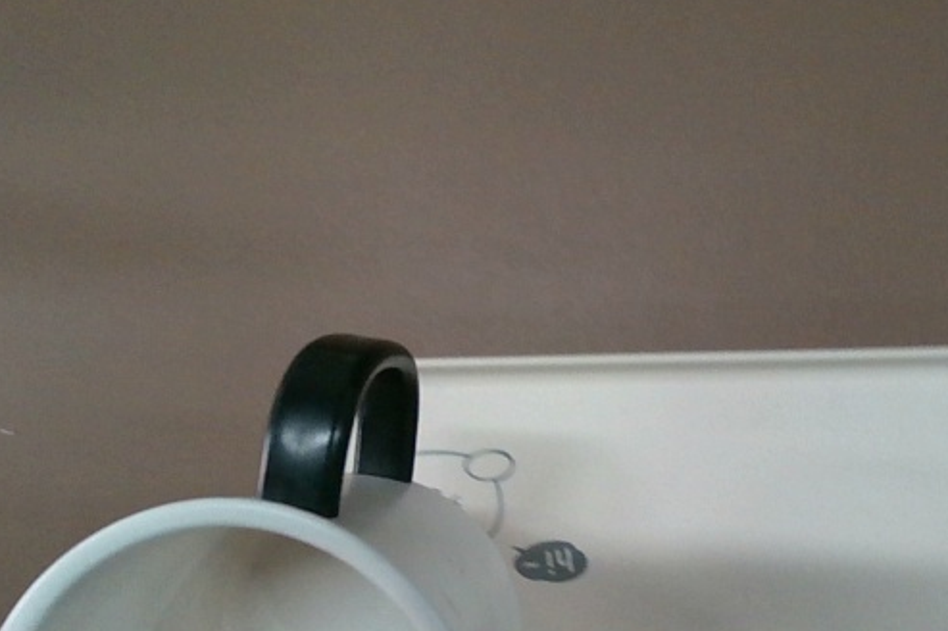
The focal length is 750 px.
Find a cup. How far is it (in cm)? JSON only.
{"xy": [216, 630], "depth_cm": 17.5}
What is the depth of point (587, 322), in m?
0.292
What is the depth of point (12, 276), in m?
0.321
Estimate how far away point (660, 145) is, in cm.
29.0
